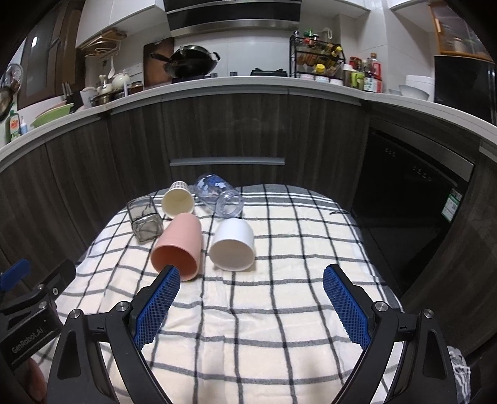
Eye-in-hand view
Where in the image can you see the checked cloth?
264,326

Find a pink cup and give the pixel.
180,245

Give the pixel coordinates of a white cup.
233,245

Locate a cream cup with one point.
177,199

